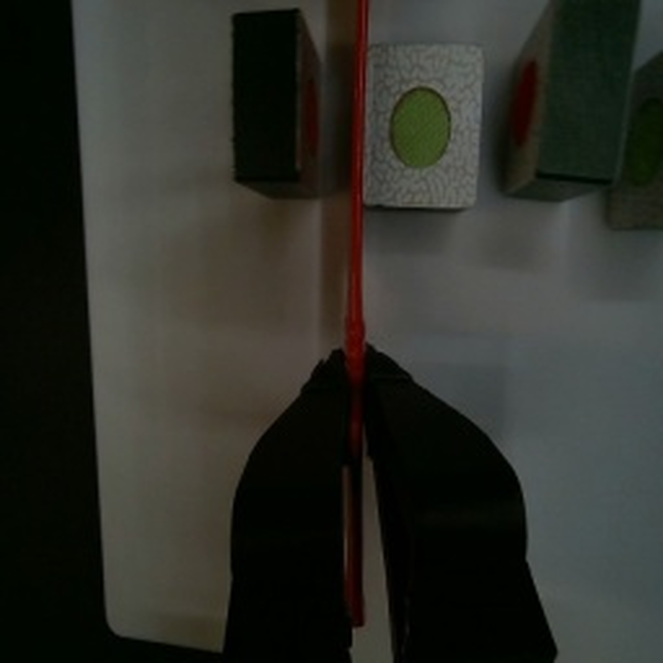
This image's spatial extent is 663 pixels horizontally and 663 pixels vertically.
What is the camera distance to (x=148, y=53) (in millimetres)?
154

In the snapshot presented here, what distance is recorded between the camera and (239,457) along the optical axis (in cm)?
16.8

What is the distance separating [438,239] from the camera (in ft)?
0.475

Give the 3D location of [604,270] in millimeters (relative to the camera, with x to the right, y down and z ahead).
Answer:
(93, -16, 138)

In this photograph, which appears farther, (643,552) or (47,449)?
(47,449)

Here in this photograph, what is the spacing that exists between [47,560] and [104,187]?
134mm

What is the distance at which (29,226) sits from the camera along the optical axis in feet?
0.557

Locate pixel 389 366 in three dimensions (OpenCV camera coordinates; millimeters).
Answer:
(16, 7, 119)

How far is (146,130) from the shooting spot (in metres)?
0.158

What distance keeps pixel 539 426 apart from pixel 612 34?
9.5 cm

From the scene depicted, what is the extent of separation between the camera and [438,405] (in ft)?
0.316

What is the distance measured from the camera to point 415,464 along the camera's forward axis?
0.078 m

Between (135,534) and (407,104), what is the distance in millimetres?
173

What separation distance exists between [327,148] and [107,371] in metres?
0.116

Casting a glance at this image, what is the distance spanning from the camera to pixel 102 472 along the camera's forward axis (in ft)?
0.585

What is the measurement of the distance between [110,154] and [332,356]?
0.111 meters

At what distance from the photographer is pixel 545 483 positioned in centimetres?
14.9

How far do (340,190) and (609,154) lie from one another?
83 millimetres

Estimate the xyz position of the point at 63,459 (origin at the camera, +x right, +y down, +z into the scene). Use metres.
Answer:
(-0.122, 0.043, 0.181)

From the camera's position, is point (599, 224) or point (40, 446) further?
point (40, 446)
